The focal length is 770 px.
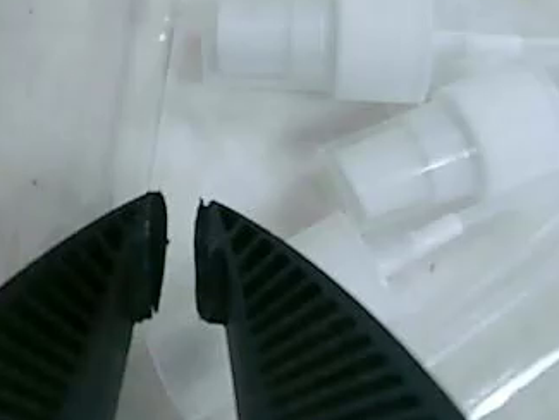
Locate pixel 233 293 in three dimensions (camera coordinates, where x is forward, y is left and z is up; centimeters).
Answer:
(11.7, 0.7, -1.2)

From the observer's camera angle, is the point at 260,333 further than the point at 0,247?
No

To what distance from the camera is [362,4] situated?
165mm

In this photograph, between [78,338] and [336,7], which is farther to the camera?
[336,7]

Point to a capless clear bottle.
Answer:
(54, 52)

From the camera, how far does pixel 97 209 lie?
157mm

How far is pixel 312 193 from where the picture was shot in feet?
0.530

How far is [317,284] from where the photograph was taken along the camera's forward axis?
11.6cm

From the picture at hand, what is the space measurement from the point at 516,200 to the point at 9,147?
106 mm

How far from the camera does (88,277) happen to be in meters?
0.114

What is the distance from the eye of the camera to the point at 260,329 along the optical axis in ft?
0.353

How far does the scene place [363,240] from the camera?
6.33 inches

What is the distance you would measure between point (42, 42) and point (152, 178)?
3.8cm

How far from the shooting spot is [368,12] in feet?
0.541

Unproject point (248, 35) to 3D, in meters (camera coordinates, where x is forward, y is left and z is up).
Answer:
(0.164, 0.007, 0.038)

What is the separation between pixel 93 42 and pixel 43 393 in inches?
3.55

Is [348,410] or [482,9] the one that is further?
[482,9]

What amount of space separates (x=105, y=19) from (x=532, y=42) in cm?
9.3
